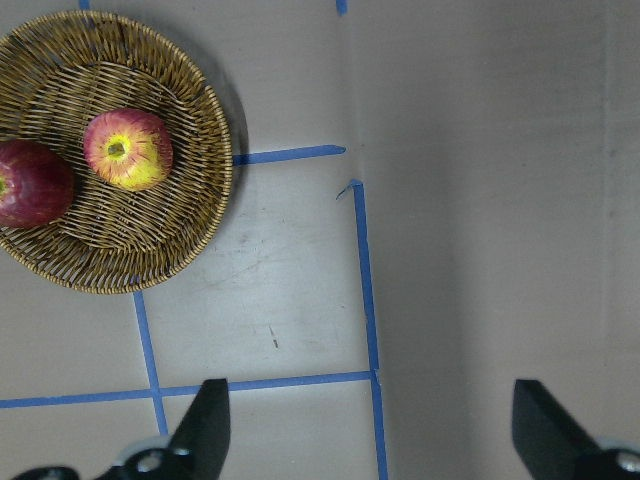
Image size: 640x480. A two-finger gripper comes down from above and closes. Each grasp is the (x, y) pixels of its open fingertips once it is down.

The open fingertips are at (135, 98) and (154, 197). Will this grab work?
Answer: Yes

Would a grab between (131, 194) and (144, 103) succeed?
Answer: Yes

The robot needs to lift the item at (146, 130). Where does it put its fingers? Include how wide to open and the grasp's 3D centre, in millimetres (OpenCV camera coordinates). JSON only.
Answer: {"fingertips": [[124, 97], [139, 200]], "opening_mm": 90, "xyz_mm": [-174, -80, 414]}

